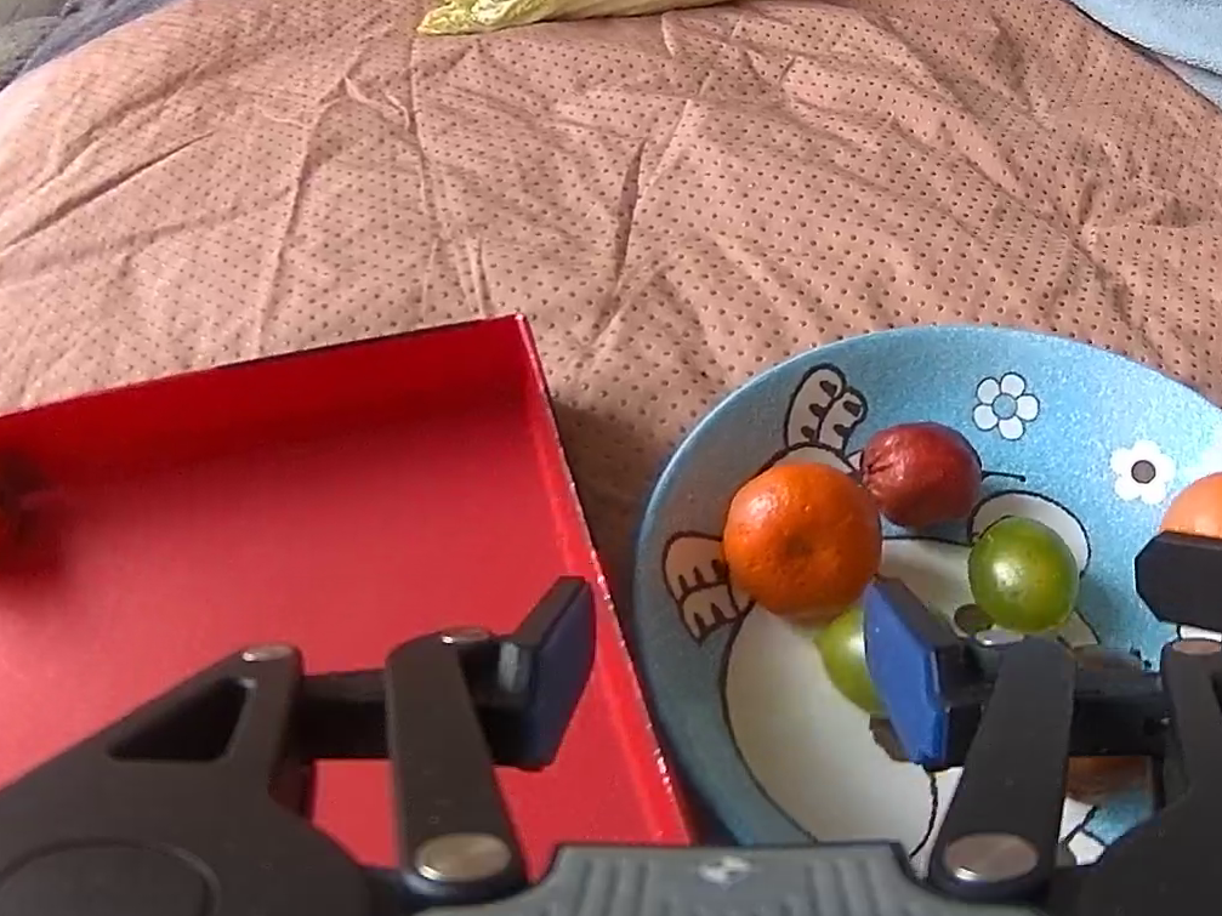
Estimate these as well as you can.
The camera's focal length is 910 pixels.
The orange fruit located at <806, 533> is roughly 4.0 cm across.
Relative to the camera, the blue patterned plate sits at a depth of 28.3 cm.
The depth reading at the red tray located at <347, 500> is 24.8 cm.
